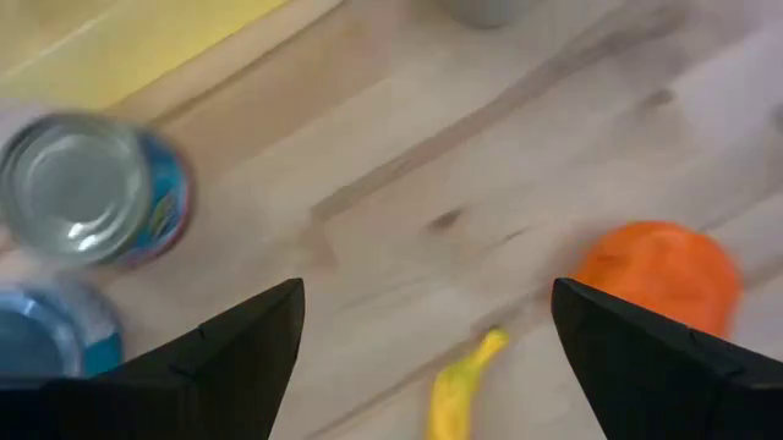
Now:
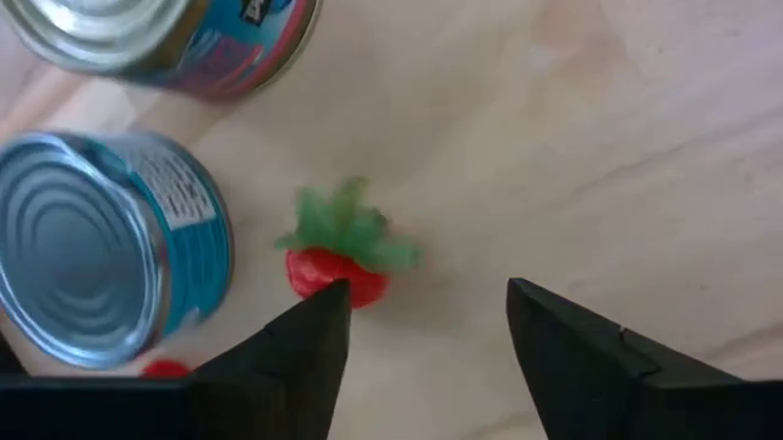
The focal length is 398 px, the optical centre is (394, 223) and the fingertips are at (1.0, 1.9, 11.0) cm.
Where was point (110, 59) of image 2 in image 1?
[90, 256]
